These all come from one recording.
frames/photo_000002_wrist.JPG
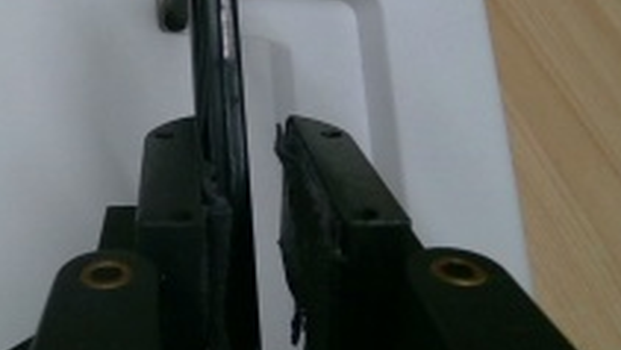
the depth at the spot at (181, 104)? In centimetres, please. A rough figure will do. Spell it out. fourteen centimetres
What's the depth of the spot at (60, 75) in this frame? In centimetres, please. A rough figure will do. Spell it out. fourteen centimetres
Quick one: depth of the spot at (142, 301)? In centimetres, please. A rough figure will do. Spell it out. six centimetres
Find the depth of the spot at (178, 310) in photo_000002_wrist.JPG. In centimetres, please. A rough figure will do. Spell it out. eight centimetres
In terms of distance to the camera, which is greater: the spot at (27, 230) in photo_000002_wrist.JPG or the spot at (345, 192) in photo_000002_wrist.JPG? the spot at (27, 230) in photo_000002_wrist.JPG
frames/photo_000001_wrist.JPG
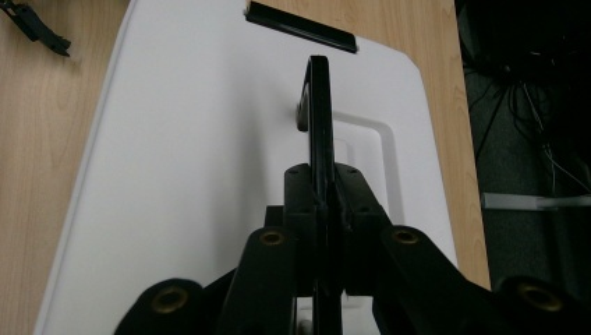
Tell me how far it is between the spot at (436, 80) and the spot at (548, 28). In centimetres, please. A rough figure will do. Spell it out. one hundred fourteen centimetres
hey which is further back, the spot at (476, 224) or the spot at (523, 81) the spot at (523, 81)
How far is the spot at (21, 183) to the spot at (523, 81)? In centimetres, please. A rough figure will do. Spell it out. one hundred eighty-three centimetres
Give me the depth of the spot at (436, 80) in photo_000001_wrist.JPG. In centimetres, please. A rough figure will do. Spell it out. forty-one centimetres
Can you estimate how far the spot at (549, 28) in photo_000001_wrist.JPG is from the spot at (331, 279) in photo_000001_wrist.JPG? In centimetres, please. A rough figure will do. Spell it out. one hundred fifty-four centimetres
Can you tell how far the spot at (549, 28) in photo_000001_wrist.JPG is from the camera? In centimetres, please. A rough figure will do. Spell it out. one hundred fifteen centimetres
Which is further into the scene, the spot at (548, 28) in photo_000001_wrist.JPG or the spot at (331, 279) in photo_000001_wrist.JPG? the spot at (548, 28) in photo_000001_wrist.JPG
